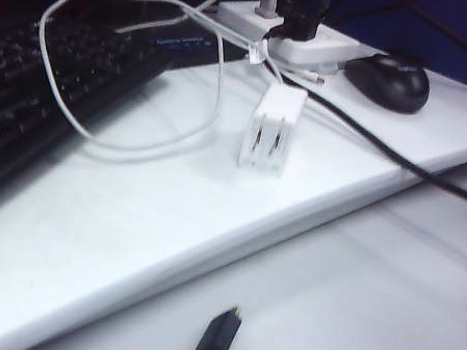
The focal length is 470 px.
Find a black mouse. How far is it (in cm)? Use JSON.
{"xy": [391, 81], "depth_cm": 44.1}
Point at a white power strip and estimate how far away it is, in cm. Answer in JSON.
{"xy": [331, 48], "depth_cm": 51.2}
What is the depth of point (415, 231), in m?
0.38
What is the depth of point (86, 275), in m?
0.24
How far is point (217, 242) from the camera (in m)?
0.28
